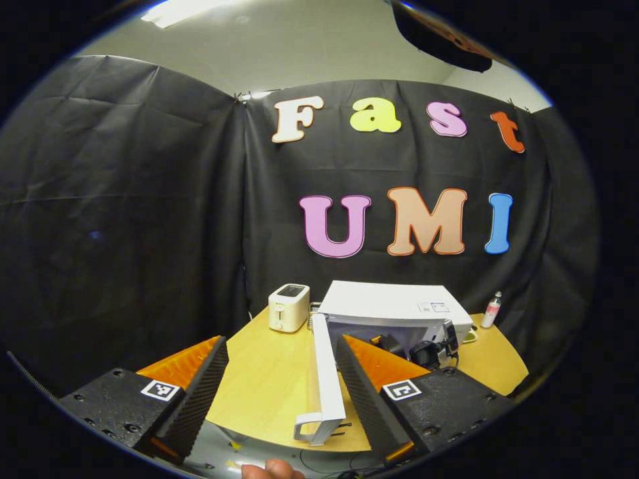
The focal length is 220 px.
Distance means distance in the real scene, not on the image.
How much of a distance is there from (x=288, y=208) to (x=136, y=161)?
2.197 feet

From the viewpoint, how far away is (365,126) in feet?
2.733

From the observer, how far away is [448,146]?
728mm

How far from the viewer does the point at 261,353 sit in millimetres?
576

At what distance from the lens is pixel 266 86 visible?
3.300ft

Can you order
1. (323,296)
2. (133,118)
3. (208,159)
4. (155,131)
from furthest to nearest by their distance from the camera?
(323,296), (208,159), (155,131), (133,118)

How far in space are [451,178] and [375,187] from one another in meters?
0.349

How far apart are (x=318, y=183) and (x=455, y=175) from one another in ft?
2.006

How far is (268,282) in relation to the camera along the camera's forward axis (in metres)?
1.000

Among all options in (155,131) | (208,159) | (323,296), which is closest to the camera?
(155,131)

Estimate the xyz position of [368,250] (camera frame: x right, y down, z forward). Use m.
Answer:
(0.202, 0.050, 0.857)

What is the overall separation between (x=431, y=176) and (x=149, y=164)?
3.480 ft

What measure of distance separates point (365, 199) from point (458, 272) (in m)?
0.543

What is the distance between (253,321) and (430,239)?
808 millimetres

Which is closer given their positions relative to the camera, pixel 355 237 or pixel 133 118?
pixel 133 118

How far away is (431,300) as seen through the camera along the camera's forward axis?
522 millimetres

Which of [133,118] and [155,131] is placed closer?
[133,118]

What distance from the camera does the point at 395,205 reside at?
812 millimetres

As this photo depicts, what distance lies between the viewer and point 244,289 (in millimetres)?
984

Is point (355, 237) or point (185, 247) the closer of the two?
point (185, 247)

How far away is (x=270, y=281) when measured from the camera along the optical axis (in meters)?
0.996

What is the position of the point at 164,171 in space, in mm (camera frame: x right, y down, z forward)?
(-529, -280, 567)

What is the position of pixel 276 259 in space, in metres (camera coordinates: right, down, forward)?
(-0.199, 0.104, 0.974)
